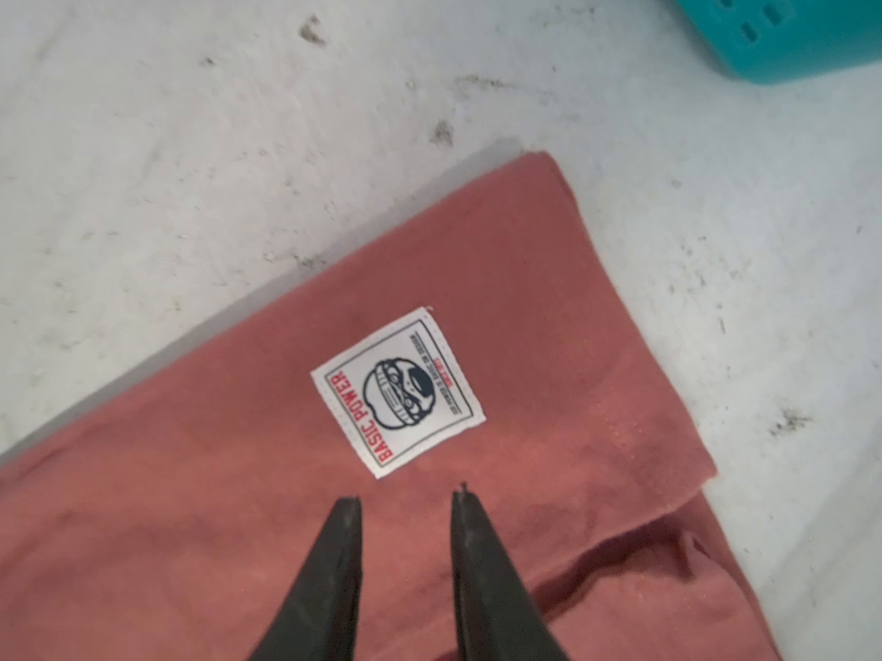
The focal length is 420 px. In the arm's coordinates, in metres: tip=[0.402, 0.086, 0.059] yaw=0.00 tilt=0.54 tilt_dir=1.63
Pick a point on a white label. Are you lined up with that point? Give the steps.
White label: at (395, 391)
Going straight down, the gripper lands at: (410, 458)
Gap right in the picture ≈ -0.005 m
Gap up in the picture ≈ 0.021 m
Picture right, in the arm's axes = (cos(yaw), sin(yaw)) = (cos(0.00), sin(0.00)) = (1.000, 0.000)
Picture up, in the arm's axes = (-sin(yaw), cos(yaw)) = (0.000, 1.000)
Move = gap right × picture right + gap up × picture up = -0.005 × (1.000, 0.000) + 0.021 × (0.000, 1.000) = (-0.005, 0.021) m
Target = tip + move = (0.402, 0.086) + (-0.005, 0.021) = (0.397, 0.107) m
Length of the move = √((-0.005)² + 0.021²) = 0.022 m
Lined up (within 0.02 m)? 0.022 ≥ 0.02, so no
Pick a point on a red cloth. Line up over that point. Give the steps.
Red cloth: at (127, 546)
Going straight down, the gripper lands at: (410, 458)
Gap right in the picture ≈ -0.093 m
Gap up in the picture ≈ -0.027 m
Picture right, in the arm's axes = (cos(yaw), sin(yaw)) = (cos(0.00), sin(0.00)) = (1.000, 0.000)
Picture up, in the arm's axes = (-sin(yaw), cos(yaw)) = (0.000, 1.000)
Move = gap right × picture right + gap up × picture up = -0.093 × (1.000, 0.000) + (-0.027) × (0.000, 1.000) = (-0.093, -0.027) m
Target = tip + move = (0.402, 0.086) + (-0.093, -0.027) = (0.309, 0.059) m
Length of the move = √((-0.093)² + (-0.027)²) = 0.097 m
Lined up before the move (within 0.02 m)? 0.097 ≥ 0.02, so no
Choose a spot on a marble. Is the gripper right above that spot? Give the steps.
Marble: at (98, 154)
Going straight down, the gripper lands at: (410, 458)
Gap right in the picture ≈ -0.108 m
Gap up in the picture ≈ 0.096 m
Picture right, in the arm's axes = (cos(yaw), sin(yaw)) = (cos(0.00), sin(0.00)) = (1.000, 0.000)
Picture up, in the arm's axes = (-sin(yaw), cos(yaw)) = (0.000, 1.000)
Move = gap right × picture right + gap up × picture up = -0.108 × (1.000, 0.000) + 0.096 × (0.000, 1.000) = (-0.108, 0.096) m
Target = tip + move = (0.402, 0.086) + (-0.108, 0.096) = (0.294, 0.182) m
Length of the move = √((-0.108)² + 0.096²) = 0.144 m
Lined up (within 0.02 m)? 0.144 ≥ 0.02, so no
